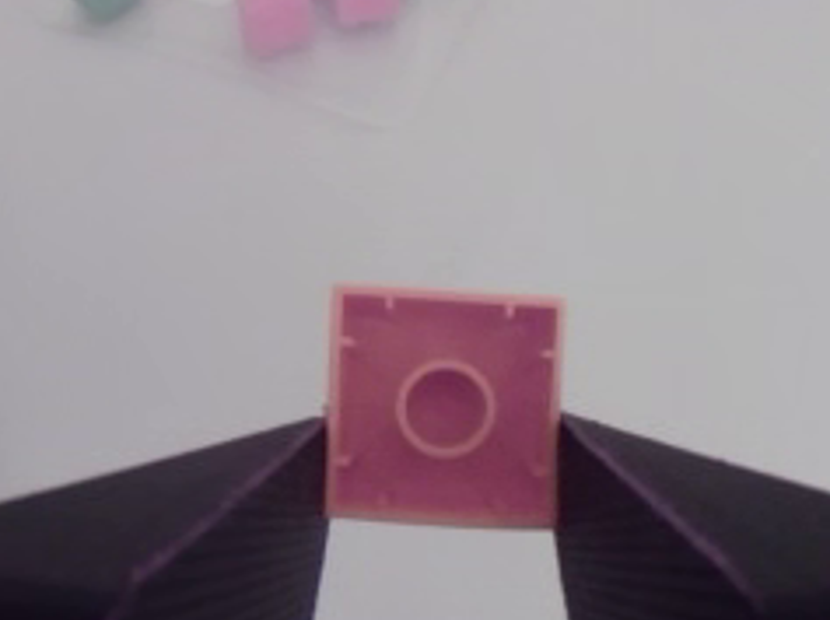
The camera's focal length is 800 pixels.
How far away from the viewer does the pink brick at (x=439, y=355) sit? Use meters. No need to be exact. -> The camera is 0.10 m from the pink brick at (x=439, y=355).
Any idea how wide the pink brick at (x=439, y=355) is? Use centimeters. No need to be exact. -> Looks like 3 cm.
